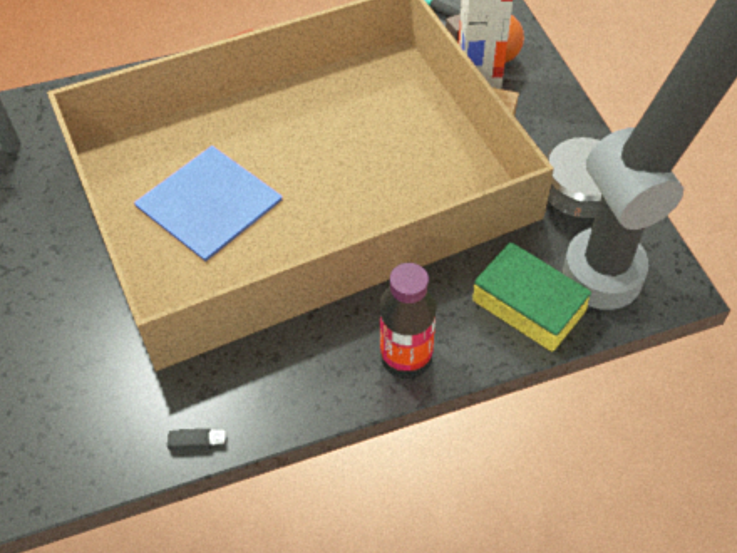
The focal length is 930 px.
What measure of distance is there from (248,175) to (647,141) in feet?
1.357

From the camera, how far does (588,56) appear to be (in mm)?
2136

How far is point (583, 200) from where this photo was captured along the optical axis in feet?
2.955

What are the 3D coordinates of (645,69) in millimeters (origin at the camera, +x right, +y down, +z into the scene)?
(637, -476, 2108)

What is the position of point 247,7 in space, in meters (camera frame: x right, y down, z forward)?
(-0.290, -0.644, 2.245)

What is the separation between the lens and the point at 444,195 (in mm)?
944

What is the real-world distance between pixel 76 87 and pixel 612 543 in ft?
3.485

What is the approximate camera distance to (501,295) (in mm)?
837

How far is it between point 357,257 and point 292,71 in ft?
0.996

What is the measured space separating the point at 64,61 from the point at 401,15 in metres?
1.325

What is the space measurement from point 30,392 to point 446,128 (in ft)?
1.597

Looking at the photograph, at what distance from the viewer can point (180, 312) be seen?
786 millimetres

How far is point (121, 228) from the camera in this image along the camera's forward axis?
925 mm

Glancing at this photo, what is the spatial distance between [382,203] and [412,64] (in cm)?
20.7

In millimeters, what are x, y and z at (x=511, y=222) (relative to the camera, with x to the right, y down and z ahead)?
(140, -53, 907)

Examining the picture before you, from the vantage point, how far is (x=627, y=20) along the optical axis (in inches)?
86.84

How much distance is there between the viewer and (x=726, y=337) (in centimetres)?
169.4

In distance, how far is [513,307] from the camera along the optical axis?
0.831 metres
